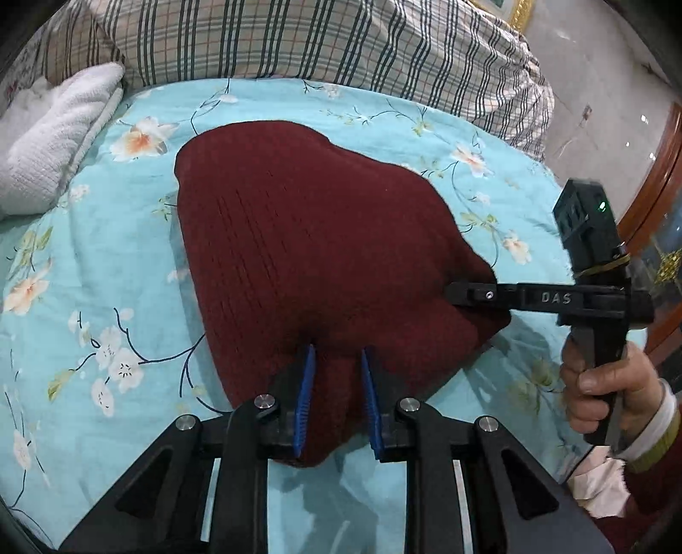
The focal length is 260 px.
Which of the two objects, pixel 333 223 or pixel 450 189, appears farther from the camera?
pixel 450 189

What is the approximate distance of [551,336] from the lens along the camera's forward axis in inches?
8.71

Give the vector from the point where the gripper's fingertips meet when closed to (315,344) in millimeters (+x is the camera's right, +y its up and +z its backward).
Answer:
(-9, 9, 16)

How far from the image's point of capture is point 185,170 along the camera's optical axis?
0.532ft

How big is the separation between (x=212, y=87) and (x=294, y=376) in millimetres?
476

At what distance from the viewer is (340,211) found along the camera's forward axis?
0.146 metres

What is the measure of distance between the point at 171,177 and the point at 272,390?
254mm

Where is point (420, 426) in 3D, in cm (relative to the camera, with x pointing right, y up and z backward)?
(2.4, -4.0, -6.4)

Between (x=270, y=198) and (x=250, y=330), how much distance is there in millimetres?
74

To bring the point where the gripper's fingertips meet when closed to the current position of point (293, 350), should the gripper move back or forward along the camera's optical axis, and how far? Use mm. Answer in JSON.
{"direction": "back", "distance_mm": 20}

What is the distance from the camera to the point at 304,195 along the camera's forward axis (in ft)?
0.470

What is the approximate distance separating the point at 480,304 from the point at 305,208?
0.133 meters

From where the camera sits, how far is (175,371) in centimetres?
12.6

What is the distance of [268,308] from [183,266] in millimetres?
100

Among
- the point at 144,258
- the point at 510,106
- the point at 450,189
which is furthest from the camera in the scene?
the point at 510,106

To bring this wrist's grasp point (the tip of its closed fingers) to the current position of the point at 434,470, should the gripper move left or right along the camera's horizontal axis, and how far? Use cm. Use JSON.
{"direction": "right", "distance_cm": 2.4}

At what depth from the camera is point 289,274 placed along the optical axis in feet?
0.391

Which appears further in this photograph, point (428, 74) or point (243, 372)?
point (428, 74)

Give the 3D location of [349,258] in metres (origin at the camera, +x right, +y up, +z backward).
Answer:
(0.007, 0.014, -0.132)

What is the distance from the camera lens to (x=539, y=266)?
0.953 feet

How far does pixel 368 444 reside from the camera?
13.1 cm

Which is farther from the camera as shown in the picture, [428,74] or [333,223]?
[428,74]

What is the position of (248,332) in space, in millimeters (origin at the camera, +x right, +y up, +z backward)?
(-38, -20, -110)

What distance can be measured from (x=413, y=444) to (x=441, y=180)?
1.394ft

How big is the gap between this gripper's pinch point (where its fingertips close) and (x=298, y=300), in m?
0.036

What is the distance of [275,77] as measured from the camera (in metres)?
0.366

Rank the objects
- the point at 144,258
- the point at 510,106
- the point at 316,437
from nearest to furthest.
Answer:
the point at 316,437, the point at 144,258, the point at 510,106
